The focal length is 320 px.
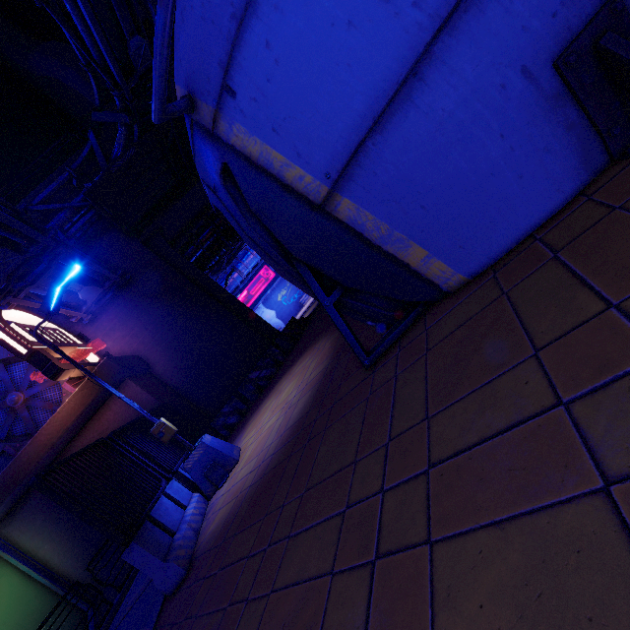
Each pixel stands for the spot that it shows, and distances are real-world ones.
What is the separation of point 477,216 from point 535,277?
29.7 inches

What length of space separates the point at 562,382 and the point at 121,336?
17635mm

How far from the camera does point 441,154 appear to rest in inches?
101

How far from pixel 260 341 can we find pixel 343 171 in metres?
14.5

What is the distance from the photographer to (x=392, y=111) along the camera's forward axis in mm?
2488

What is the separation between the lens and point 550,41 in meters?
2.16

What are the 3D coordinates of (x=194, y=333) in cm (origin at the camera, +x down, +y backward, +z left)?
(94, -1620, 620)

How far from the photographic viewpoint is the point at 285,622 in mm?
2213

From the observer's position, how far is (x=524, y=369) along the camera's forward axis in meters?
1.92

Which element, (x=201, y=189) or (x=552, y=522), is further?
(x=201, y=189)

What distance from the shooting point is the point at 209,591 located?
3.77m

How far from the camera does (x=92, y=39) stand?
386 inches

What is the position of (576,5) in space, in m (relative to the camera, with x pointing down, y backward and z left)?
(-2.05, -2.08, -1.73)

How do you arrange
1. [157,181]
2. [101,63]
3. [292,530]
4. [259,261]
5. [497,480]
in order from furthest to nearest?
[259,261]
[157,181]
[101,63]
[292,530]
[497,480]

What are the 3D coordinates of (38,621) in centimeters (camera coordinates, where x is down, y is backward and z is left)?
(1043, -1072, 940)

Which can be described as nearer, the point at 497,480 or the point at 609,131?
the point at 497,480

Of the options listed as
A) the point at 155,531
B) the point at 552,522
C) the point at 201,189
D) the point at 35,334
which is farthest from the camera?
the point at 201,189

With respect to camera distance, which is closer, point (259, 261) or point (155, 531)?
point (155, 531)

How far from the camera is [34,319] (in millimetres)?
12969

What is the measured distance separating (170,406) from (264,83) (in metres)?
12.0

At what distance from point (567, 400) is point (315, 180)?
2565mm

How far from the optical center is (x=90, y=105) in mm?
20922

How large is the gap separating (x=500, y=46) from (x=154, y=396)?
14201 millimetres
